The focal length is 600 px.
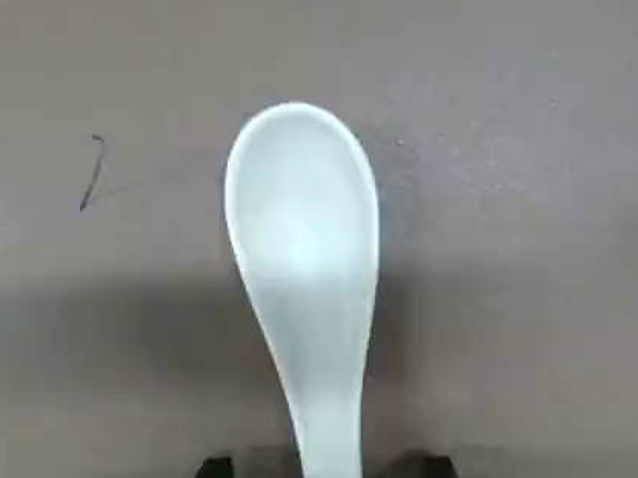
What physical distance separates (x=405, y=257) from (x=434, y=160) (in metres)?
0.026

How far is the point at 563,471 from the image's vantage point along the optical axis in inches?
5.85

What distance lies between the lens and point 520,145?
0.150m

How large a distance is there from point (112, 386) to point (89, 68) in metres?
0.083

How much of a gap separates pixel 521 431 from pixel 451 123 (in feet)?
0.269

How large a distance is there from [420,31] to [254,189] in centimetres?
5.9

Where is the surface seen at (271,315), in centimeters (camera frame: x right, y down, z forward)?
(-1.1, 1.8, 14.3)

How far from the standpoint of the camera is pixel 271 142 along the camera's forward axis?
0.452ft

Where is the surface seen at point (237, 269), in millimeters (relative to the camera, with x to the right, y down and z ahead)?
(-21, 8, 157)

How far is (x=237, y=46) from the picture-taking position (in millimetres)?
156

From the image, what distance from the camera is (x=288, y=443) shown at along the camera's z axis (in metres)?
0.155

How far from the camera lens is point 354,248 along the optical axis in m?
0.138

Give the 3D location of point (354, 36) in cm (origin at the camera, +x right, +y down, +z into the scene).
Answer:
(0.9, -5.1, 15.4)

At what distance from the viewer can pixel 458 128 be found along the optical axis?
15.1 centimetres

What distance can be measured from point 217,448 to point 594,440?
3.91 inches

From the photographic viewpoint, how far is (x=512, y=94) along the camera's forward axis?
150 millimetres

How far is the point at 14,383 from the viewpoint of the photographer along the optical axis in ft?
0.534

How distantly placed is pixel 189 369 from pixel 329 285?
47 mm
